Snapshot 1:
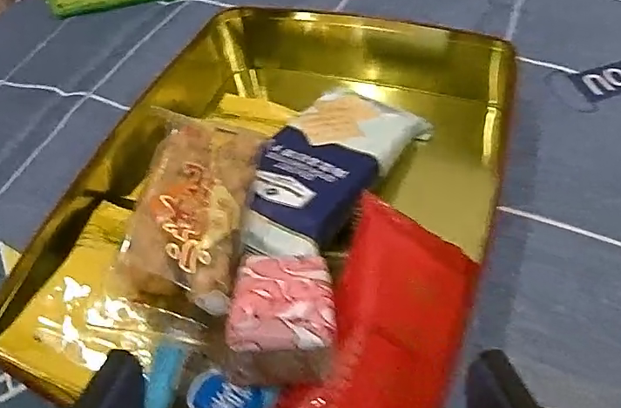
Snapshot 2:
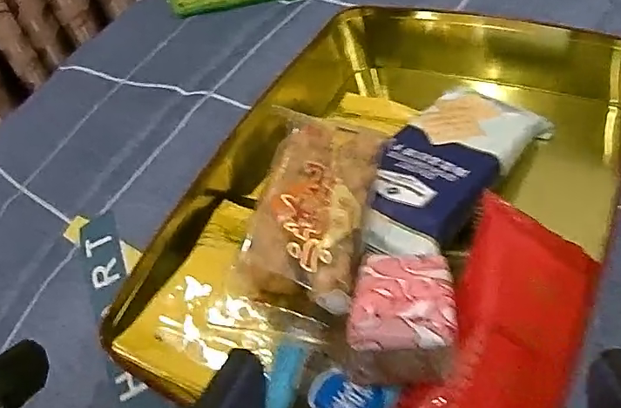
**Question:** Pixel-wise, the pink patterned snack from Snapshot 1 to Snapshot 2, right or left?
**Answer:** Right

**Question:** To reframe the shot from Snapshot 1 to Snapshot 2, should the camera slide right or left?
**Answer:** Left

